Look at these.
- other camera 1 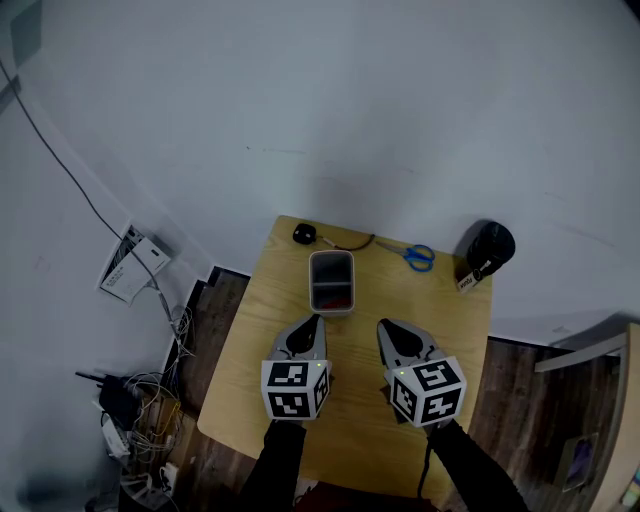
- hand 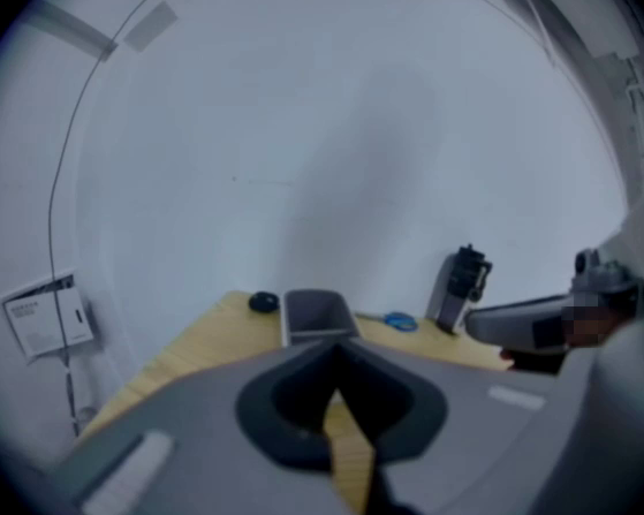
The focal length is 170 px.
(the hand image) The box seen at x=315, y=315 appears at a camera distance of 255 millimetres.
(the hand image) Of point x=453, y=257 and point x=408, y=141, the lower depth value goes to point x=408, y=141.
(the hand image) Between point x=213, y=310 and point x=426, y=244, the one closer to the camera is point x=213, y=310.
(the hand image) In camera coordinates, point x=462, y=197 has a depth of 316 millimetres.
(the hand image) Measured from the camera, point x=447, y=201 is 319 millimetres away.
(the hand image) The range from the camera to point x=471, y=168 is 297 millimetres.
